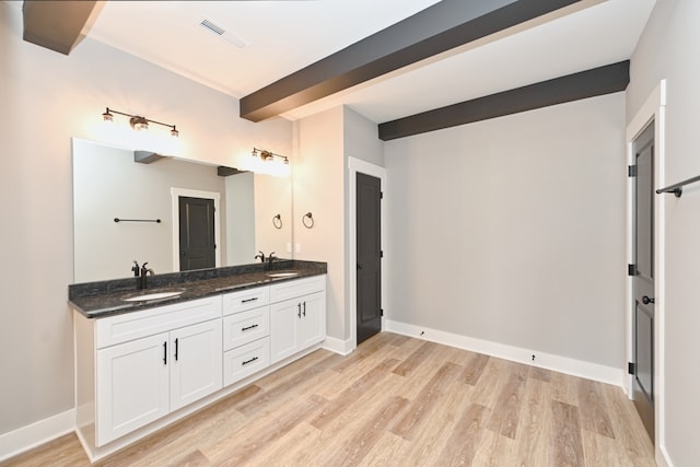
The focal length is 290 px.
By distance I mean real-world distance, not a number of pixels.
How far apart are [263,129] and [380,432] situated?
9.66 feet

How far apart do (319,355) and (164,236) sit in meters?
1.88

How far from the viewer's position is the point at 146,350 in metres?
1.83

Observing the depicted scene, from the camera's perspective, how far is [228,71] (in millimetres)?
1437

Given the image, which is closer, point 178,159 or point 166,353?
point 166,353

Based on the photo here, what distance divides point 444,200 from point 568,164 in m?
1.18

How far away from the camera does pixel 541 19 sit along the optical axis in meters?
1.75

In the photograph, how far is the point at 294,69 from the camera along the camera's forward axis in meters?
2.13

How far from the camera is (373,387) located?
249 centimetres

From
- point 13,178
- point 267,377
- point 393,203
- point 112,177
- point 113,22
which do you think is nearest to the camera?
point 113,22

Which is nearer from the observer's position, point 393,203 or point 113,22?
point 113,22

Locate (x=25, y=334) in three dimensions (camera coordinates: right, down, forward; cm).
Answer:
(-196, 61, 177)

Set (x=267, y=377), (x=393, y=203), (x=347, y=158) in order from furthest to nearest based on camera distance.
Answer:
(x=393, y=203) → (x=347, y=158) → (x=267, y=377)

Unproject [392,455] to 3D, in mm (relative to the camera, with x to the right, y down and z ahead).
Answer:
(251, 1325, 1750)

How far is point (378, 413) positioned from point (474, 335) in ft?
5.23

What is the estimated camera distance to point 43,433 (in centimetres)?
182

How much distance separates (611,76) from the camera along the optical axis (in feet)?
7.74

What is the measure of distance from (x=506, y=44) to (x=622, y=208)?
1.68 metres

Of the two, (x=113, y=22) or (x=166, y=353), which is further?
(x=166, y=353)

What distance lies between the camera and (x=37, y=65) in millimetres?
1780

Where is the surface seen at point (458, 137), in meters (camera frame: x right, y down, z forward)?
(1.22, -1.08, 3.29)

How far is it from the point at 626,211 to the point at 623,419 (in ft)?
5.12

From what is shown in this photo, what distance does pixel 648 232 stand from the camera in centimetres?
200
